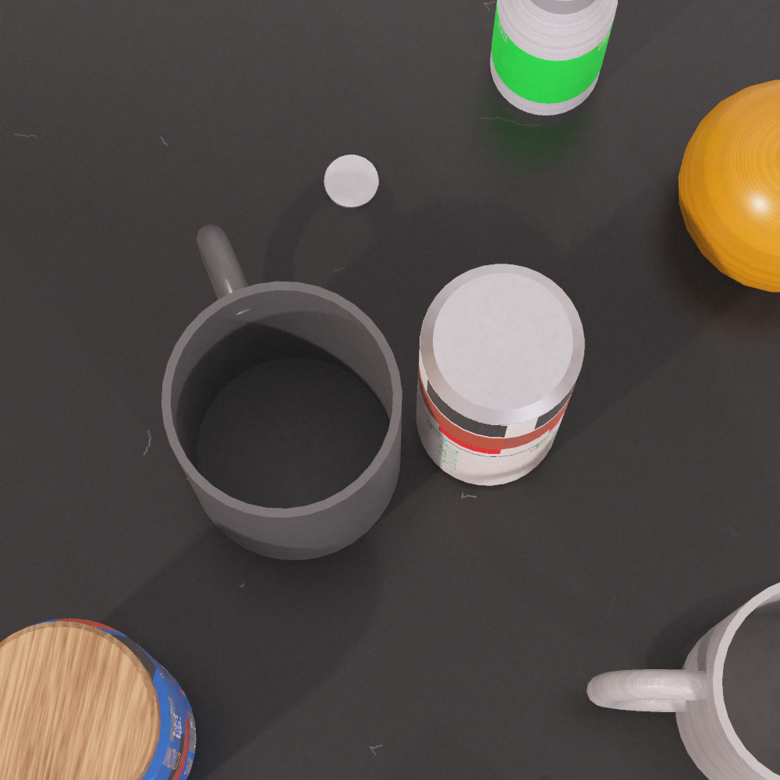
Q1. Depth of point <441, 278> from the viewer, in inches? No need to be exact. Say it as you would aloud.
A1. thirty-six inches

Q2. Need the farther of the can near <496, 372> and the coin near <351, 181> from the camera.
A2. the coin

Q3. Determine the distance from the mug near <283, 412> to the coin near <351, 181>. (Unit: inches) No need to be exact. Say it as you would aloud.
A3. four inches

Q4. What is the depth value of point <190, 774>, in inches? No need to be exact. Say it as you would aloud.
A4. thirty-four inches

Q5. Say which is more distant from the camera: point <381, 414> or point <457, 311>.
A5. point <381, 414>

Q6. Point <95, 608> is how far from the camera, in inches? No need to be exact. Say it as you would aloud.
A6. thirty-five inches

